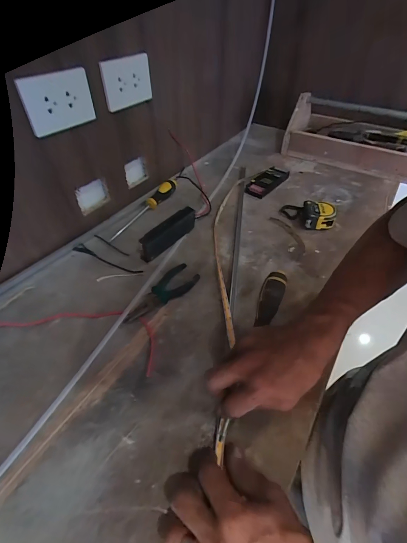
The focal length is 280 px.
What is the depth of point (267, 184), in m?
0.738
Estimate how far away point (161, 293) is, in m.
0.490
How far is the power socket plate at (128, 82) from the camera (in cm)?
54.3
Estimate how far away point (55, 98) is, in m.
0.455
